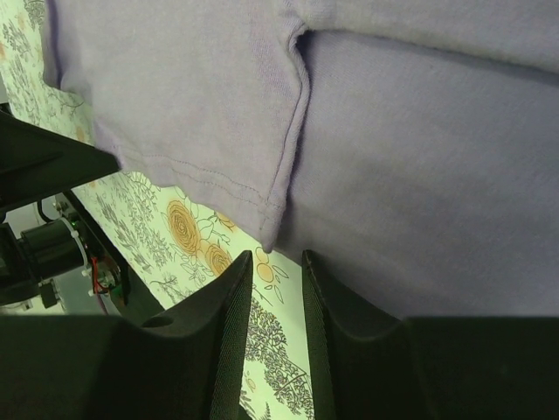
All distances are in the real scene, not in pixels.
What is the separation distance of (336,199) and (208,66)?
0.080 meters

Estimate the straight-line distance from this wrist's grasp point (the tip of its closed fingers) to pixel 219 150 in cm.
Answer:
5.5

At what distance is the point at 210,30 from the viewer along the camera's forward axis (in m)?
0.139

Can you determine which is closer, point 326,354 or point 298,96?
point 326,354

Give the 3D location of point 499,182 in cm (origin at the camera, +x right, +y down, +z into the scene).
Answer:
(5.9, -0.8, 9.1)

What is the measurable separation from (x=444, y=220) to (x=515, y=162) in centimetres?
2.5

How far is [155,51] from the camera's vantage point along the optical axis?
0.174 metres

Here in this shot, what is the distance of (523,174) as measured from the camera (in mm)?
87

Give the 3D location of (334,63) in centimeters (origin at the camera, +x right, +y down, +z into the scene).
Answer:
(1.8, -4.9, 11.1)

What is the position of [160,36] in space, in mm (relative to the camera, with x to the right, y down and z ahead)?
(-59, -87, 167)

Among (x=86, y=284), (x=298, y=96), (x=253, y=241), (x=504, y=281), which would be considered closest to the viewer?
(x=504, y=281)

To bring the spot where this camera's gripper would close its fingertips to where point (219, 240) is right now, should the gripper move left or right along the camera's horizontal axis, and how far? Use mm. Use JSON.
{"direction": "left", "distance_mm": 34}

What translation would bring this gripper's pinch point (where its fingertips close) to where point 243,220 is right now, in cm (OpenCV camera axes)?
(-1.6, -1.6, 1.0)

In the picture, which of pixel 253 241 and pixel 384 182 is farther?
pixel 253 241

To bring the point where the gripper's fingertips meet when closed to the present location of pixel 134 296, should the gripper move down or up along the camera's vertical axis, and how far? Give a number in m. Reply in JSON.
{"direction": "down", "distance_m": 0.070}

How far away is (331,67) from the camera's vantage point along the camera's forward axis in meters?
0.112

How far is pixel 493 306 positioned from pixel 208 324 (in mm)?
85

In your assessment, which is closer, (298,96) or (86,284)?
(298,96)

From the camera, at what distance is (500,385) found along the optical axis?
30 mm

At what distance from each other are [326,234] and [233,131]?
0.059m

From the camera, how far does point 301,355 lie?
18.2 centimetres

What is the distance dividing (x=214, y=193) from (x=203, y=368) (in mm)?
121

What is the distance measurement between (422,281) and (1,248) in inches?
15.49

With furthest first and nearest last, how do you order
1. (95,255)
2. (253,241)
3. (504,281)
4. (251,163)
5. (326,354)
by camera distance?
(95,255), (253,241), (251,163), (504,281), (326,354)

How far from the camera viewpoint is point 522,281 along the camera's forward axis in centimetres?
9.4

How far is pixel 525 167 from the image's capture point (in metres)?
0.086

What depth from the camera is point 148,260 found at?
0.300 m
